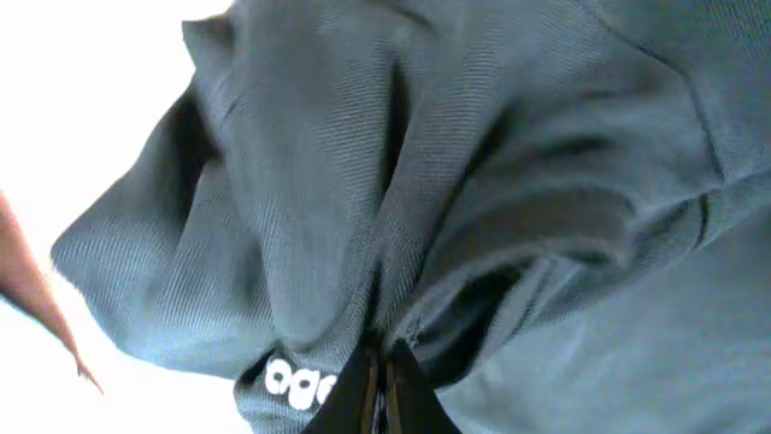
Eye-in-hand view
Input: Someone wants to drag the black garment at (429, 166) to the small white logo. Do they drag it right or left in the picture?
[1] right
[2] left
Output: [2]
Input: For the gripper to avoid the small white logo, is the correct image-space direction down or up?
[1] up
[2] down
Output: [1]
